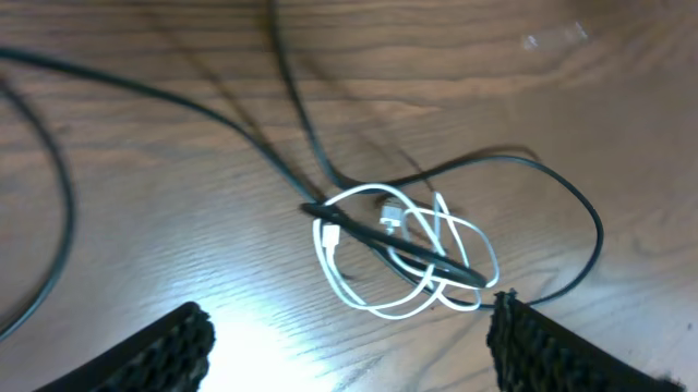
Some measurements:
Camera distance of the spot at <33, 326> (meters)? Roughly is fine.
approx. 0.19 meters
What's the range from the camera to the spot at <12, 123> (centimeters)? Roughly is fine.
approx. 18 centimeters
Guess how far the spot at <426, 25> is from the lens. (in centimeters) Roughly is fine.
approx. 27 centimeters
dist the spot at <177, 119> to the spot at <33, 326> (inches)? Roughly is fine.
approx. 5 inches
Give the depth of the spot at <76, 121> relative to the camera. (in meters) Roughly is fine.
approx. 0.19 meters
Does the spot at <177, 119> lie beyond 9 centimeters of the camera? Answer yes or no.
yes
